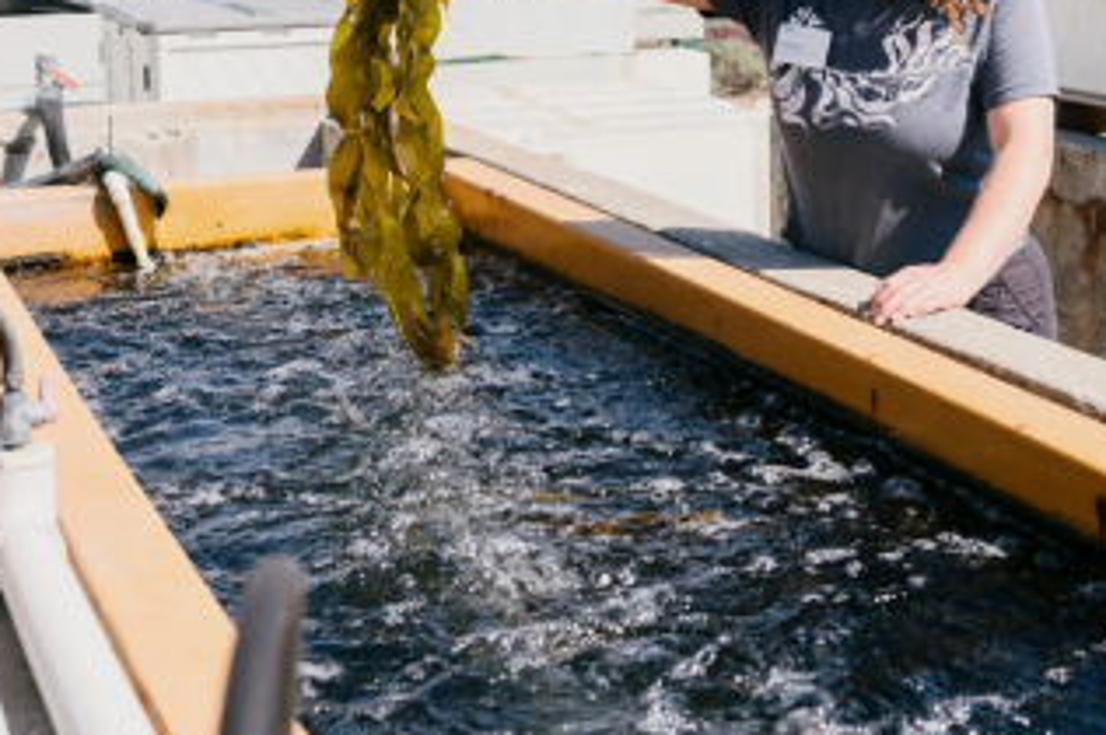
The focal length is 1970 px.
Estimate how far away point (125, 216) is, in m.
5.09
